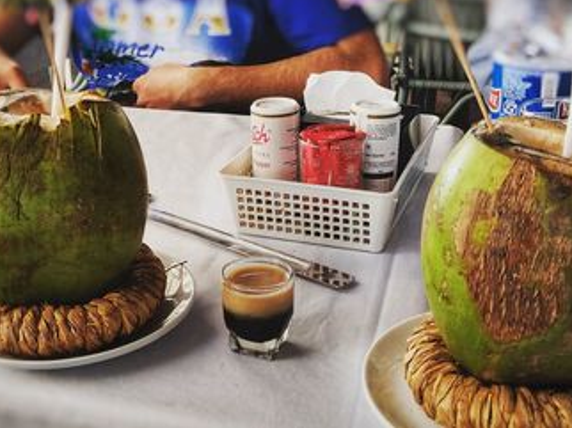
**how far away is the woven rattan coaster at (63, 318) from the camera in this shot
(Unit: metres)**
0.852 m

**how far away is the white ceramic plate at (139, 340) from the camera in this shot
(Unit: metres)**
0.866 m

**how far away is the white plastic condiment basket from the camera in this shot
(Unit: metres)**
1.059 m

